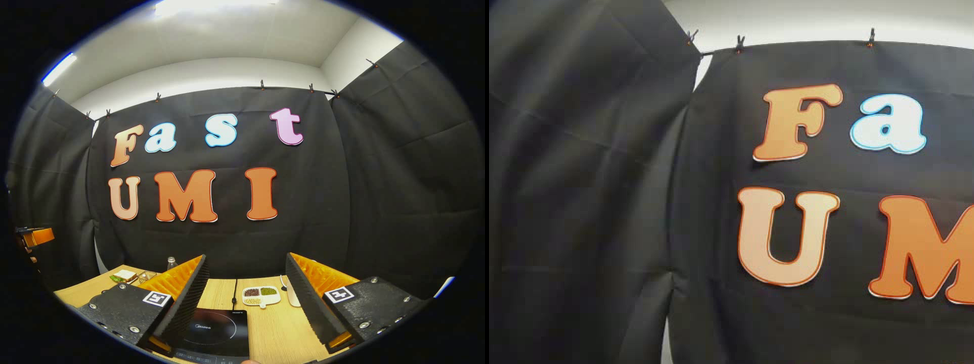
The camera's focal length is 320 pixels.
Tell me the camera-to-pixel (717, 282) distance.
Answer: 95.6 centimeters from the camera.
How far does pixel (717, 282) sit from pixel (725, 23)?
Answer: It's about 145.4 centimeters.
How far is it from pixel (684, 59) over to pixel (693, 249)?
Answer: About 85.2 centimeters apart.
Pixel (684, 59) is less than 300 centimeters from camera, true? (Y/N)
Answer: Y
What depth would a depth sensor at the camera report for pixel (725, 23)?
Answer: It's roughly 156.0 centimeters from the lens.
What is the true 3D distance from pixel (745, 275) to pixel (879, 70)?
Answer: 82.6 centimeters
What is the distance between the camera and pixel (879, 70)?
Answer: It's roughly 85.7 centimeters from the lens.
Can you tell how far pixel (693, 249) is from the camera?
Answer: About 100.0 centimeters.
